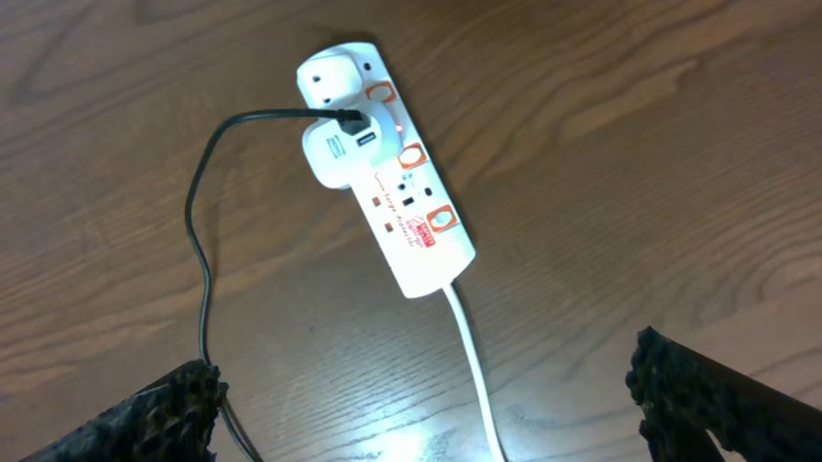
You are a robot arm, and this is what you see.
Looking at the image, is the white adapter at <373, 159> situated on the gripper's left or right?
left
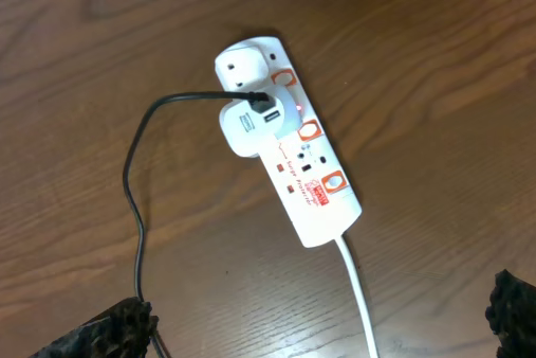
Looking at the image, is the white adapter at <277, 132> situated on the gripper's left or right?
left
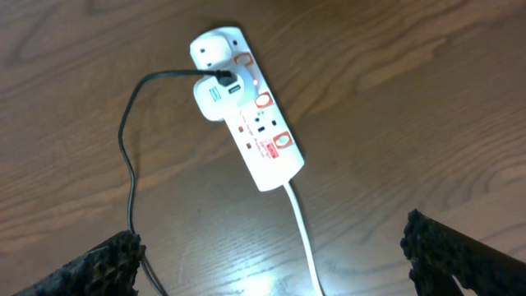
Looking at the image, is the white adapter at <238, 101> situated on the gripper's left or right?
left
